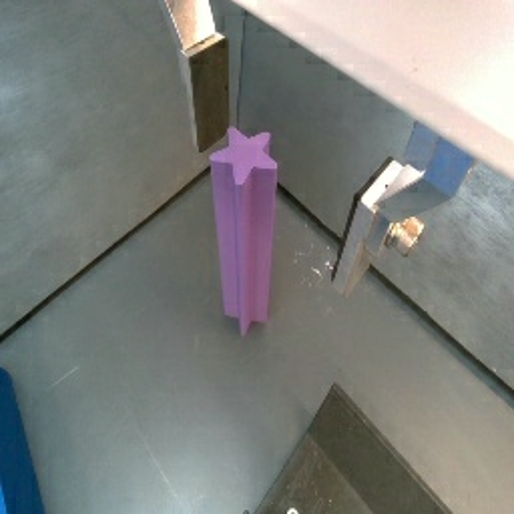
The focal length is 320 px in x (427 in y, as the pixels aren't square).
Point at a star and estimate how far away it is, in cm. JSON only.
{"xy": [245, 153], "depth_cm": 20.2}
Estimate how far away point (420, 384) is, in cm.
28.5
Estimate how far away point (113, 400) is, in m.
0.28
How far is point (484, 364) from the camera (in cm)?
28.3
